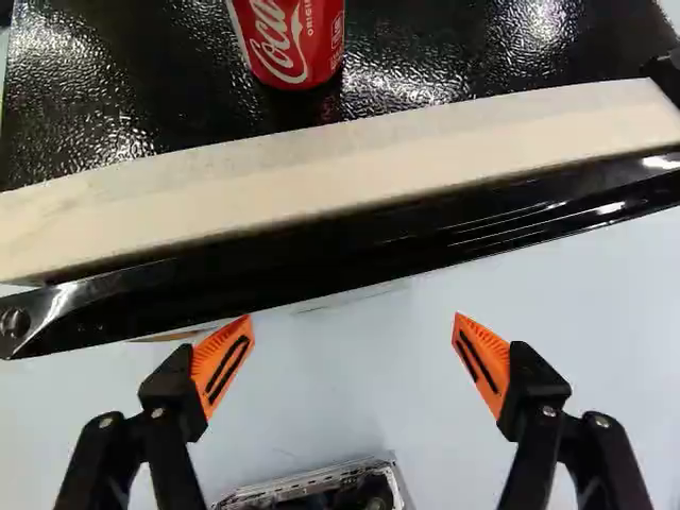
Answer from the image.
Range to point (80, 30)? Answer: 15.1 cm
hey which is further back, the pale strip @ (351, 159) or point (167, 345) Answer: Point (167, 345)
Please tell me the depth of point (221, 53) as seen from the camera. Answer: 15.3 cm
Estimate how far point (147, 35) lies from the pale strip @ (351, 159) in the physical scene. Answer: 15.3 cm
